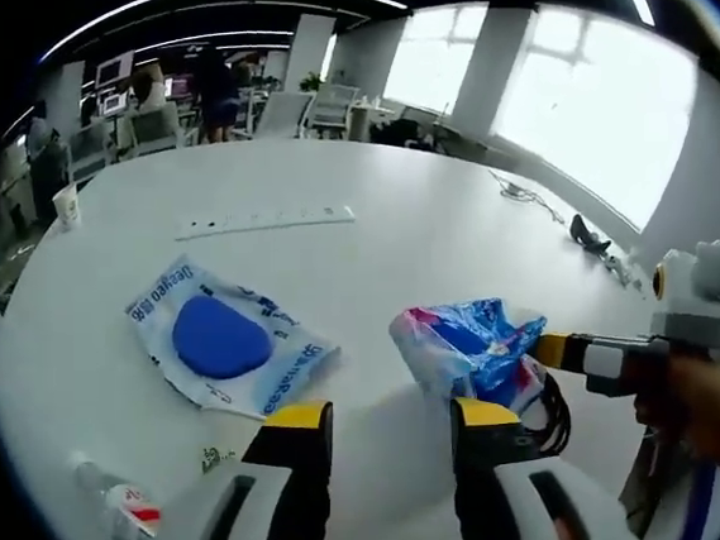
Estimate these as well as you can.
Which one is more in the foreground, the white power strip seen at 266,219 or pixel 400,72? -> The white power strip seen at 266,219.
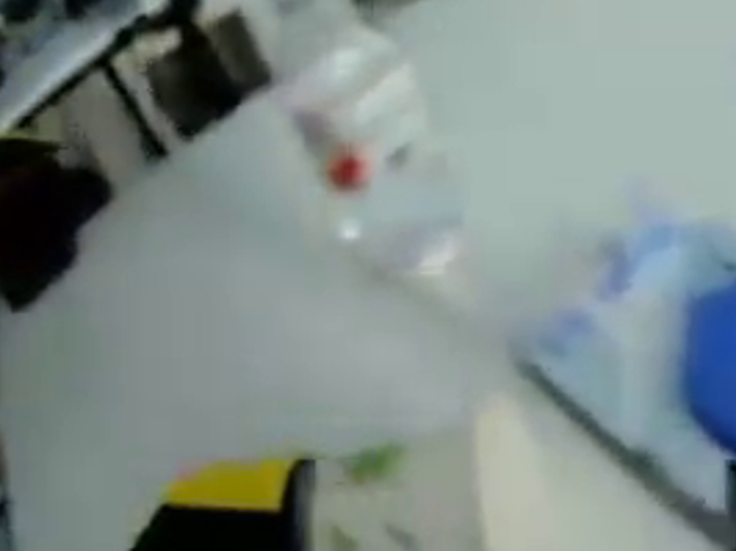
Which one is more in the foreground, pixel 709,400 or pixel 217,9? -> Pixel 709,400.
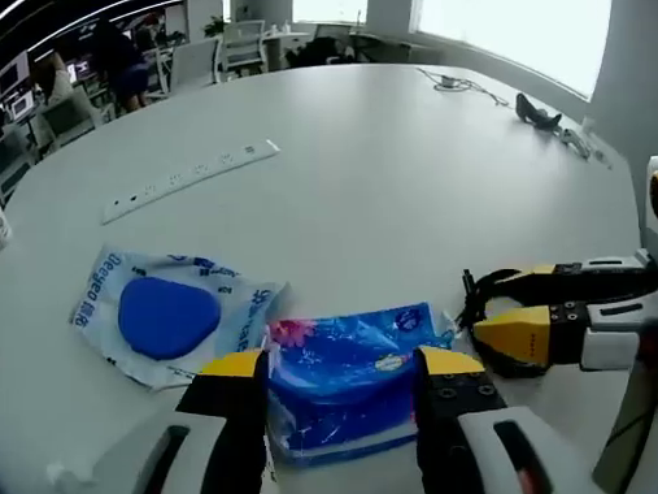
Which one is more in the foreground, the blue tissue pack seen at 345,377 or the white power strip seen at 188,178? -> The blue tissue pack.
